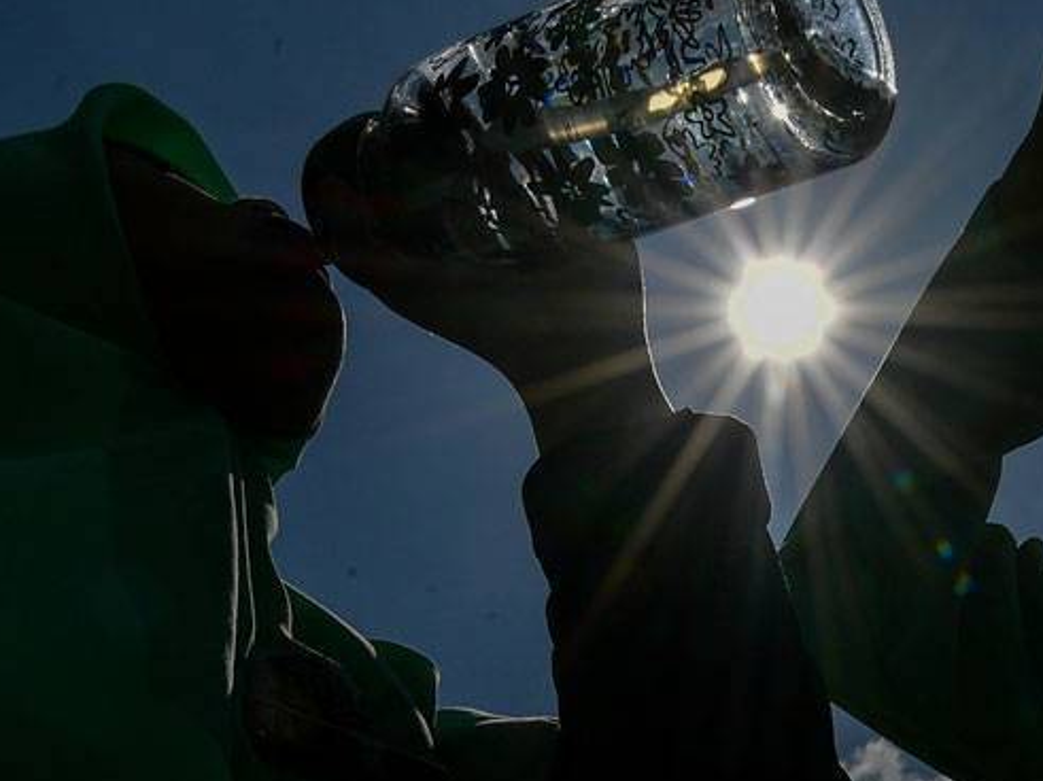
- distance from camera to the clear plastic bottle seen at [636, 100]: 71.8 cm
